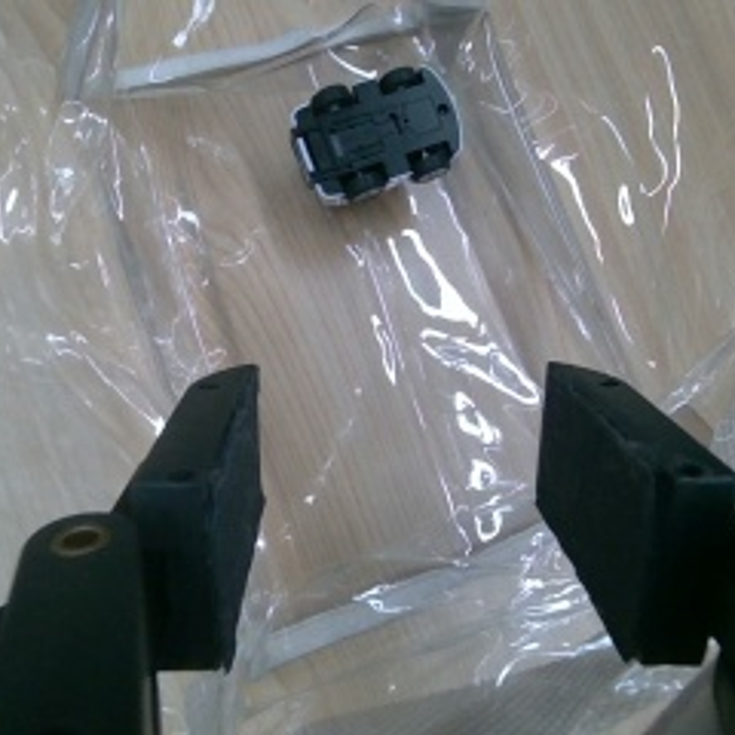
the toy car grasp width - 4.2 cm
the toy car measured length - 6.5 cm
